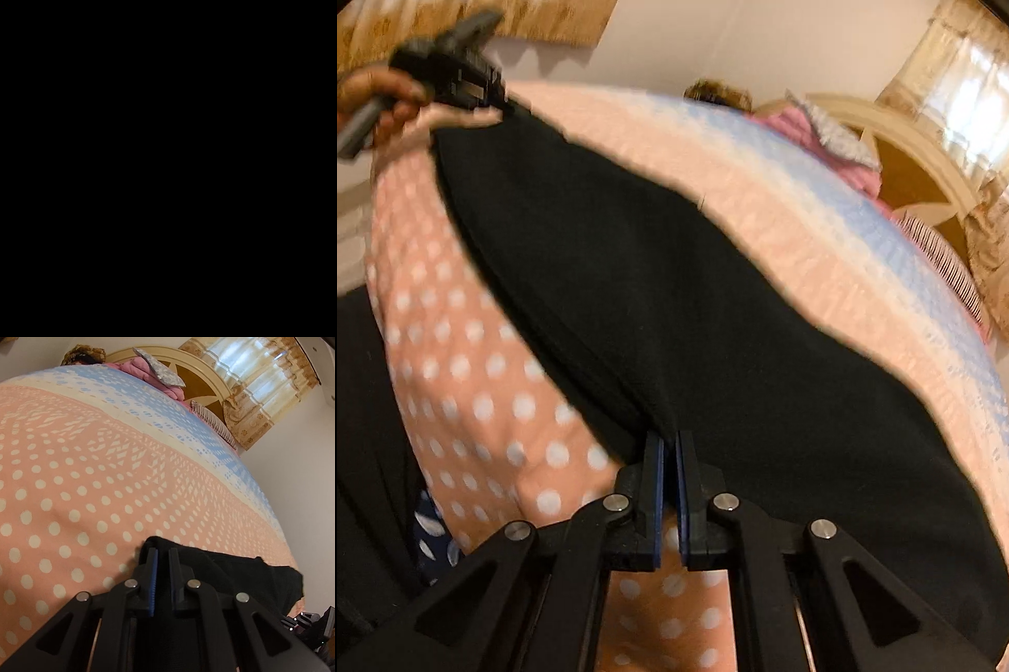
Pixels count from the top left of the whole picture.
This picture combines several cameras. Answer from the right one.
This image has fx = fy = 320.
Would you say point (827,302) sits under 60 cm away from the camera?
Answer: Yes
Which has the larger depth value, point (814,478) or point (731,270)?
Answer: point (731,270)
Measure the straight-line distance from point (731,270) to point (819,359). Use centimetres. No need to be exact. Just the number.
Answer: 8
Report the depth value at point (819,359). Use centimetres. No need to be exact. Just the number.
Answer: 18
